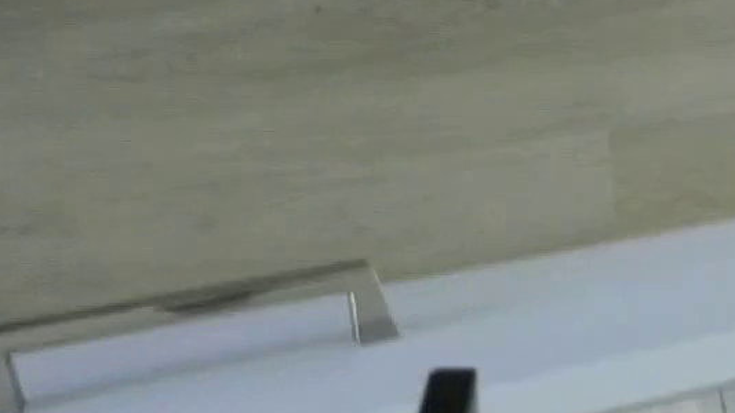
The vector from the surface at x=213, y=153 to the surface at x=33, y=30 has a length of 205 millimetres.
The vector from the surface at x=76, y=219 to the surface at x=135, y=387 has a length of 795 millimetres.
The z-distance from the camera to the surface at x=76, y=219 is 1145 millimetres.
